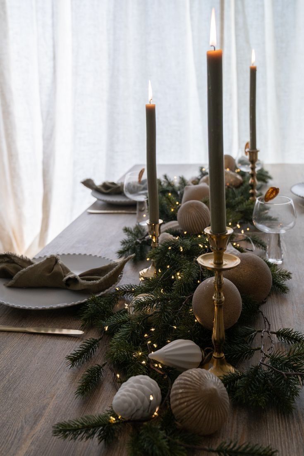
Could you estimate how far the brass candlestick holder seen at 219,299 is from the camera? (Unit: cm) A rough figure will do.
98 cm.
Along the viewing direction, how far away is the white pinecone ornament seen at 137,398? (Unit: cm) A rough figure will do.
91 cm.
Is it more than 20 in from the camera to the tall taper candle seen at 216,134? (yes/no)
Yes.
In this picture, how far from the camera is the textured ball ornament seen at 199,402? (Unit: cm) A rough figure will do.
89 cm.
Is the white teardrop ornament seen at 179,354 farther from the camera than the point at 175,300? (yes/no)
No.
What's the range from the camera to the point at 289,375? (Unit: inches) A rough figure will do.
39 in.
